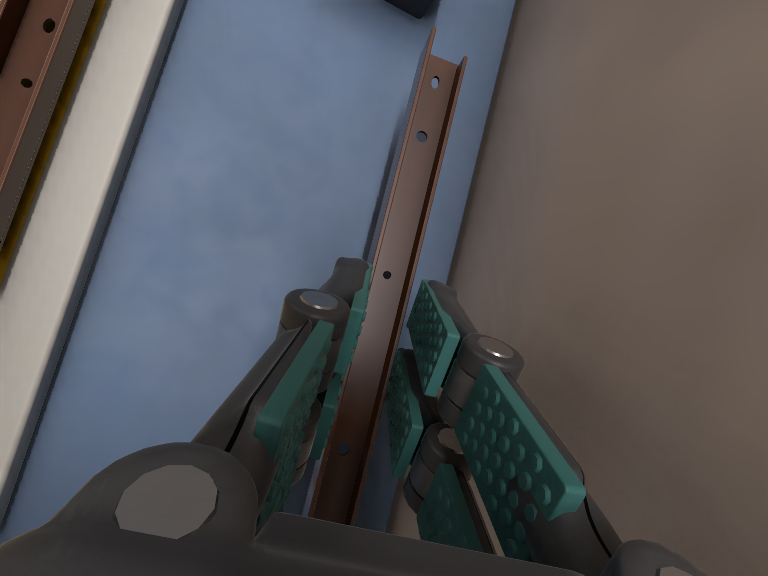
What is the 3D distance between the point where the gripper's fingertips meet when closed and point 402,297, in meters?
0.035

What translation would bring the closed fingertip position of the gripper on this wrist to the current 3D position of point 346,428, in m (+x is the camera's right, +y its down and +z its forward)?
(-0.014, 0.036, 0.025)

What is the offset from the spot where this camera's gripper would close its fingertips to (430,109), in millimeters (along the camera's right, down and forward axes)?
(23, -103, 39)

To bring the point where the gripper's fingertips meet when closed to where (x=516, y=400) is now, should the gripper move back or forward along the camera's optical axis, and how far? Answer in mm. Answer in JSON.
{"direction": "back", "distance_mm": 55}

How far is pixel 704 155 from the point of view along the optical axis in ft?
0.341

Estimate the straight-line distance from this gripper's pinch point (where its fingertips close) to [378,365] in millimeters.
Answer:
31

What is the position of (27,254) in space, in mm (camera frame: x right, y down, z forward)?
(-145, -14, 148)

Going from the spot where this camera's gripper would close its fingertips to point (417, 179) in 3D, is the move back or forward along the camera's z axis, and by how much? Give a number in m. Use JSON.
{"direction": "forward", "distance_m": 0.036}

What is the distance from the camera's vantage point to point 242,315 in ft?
0.608

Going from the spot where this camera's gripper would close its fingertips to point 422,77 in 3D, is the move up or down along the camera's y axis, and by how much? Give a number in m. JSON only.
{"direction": "up", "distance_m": 0.107}

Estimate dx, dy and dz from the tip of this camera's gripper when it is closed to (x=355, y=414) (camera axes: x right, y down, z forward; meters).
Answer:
(-0.010, 0.031, 0.026)

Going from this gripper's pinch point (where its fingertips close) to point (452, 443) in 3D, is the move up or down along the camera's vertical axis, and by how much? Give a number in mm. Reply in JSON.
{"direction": "down", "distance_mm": 20}

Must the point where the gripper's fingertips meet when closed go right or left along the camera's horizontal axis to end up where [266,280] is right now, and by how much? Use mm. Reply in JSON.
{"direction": "left", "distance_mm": 59}

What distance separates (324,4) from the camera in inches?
7.92

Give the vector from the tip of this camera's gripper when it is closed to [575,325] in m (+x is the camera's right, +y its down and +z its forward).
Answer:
(0.069, -0.009, 0.002)

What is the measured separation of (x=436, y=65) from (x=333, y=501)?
19.6 centimetres

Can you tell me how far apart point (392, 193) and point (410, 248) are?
0.092 ft

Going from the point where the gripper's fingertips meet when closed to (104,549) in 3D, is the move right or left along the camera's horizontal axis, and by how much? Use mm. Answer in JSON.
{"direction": "left", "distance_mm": 19}

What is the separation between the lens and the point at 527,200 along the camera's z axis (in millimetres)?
175
